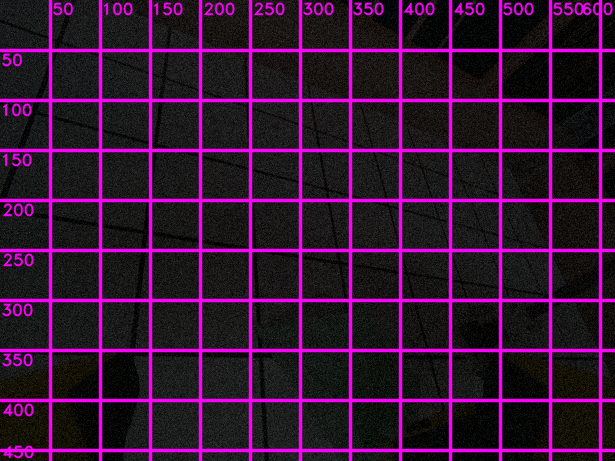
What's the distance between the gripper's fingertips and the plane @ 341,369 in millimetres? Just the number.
270
